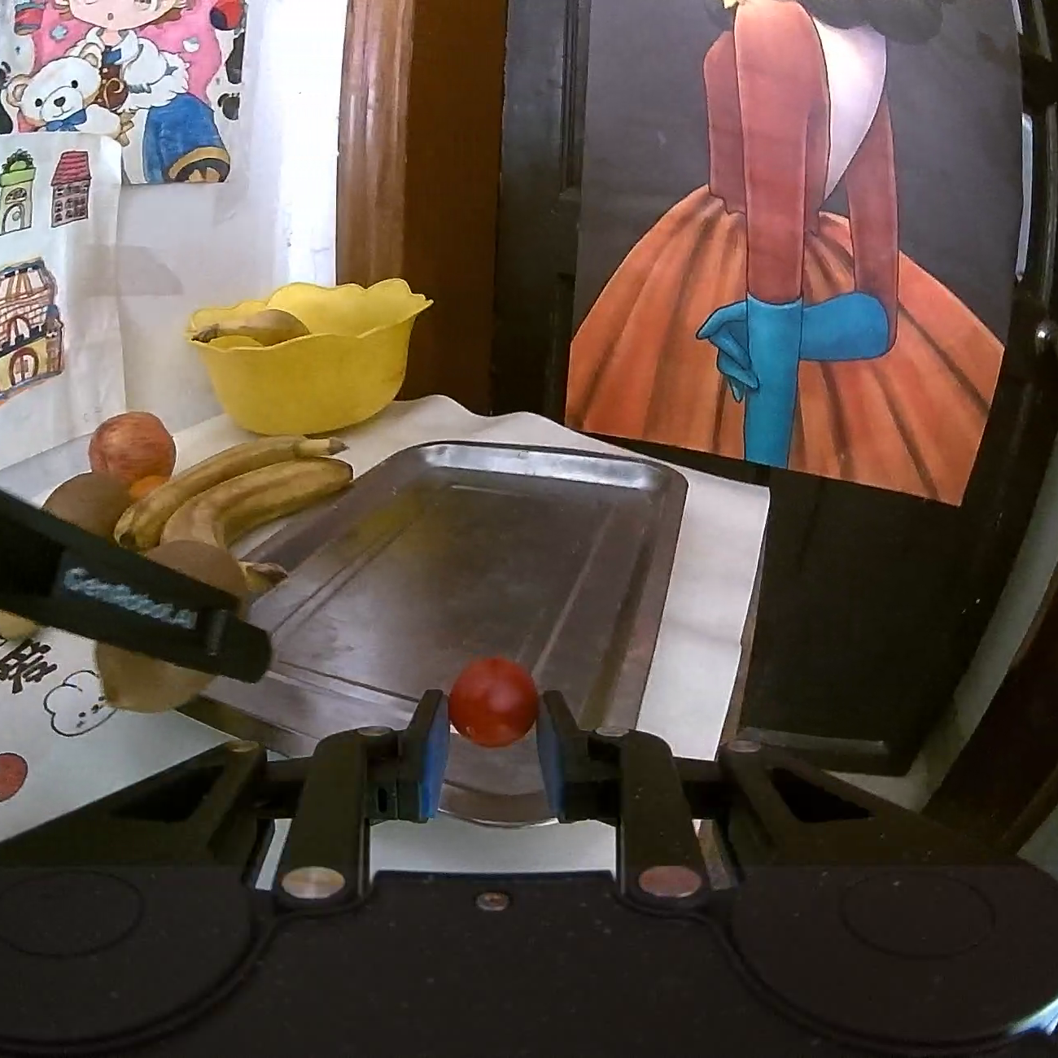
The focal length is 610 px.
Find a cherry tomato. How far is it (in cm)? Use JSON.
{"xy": [492, 701], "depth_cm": 13.0}
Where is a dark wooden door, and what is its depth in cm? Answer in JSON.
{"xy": [534, 243], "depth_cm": 68.1}
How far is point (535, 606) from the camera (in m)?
0.280
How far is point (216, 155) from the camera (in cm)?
43.2
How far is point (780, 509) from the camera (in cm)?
76.4
